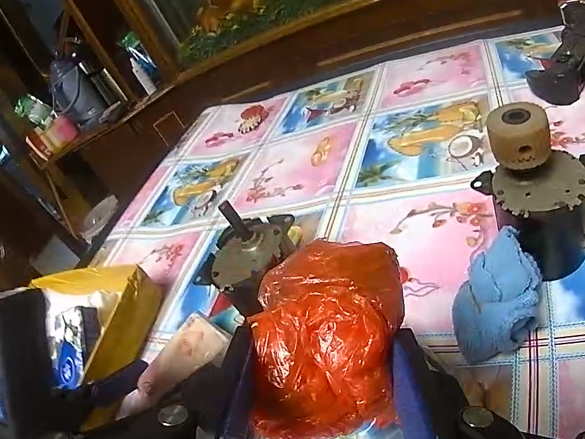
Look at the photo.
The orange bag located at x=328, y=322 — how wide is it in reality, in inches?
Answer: It's about 1.5 in across.
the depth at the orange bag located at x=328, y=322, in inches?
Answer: Looks like 4.4 in.
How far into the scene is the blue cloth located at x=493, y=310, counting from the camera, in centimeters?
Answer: The blue cloth located at x=493, y=310 sits about 17.7 cm away.
